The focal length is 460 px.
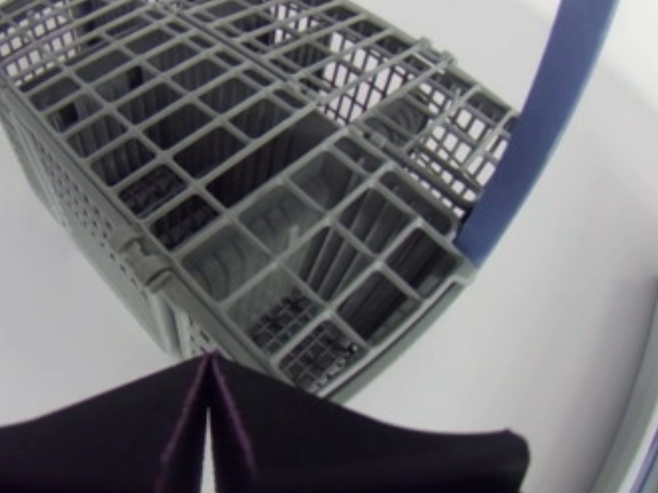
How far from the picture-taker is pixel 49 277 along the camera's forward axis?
21.1cm

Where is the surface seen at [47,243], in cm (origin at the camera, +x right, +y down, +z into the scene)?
(-15.6, -0.2, 22.1)

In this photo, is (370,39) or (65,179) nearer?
(65,179)

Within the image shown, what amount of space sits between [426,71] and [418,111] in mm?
23

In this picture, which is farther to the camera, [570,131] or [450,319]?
[570,131]

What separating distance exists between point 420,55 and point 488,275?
154 millimetres

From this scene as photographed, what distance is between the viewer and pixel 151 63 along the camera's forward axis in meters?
0.144

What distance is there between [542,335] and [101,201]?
26.2cm

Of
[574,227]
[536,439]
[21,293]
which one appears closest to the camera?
[21,293]

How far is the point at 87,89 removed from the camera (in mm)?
129

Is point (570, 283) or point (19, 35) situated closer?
point (19, 35)

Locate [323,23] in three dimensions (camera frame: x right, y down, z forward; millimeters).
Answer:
(2, -92, 173)

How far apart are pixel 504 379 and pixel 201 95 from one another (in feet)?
0.719

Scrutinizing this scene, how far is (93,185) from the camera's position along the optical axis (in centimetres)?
11.3

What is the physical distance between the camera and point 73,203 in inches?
5.84

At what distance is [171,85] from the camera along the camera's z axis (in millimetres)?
137

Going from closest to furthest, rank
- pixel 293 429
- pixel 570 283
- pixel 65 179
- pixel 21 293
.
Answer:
pixel 293 429 → pixel 65 179 → pixel 21 293 → pixel 570 283

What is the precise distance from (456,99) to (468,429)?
6.49 inches

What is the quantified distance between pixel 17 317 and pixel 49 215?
0.067m

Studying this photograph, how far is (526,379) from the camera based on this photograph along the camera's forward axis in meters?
0.248

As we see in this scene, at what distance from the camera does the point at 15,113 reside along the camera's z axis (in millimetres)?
125

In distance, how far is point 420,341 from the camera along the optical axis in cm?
24.4

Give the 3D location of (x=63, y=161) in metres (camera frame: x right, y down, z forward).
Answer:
(-0.077, -0.026, 0.116)
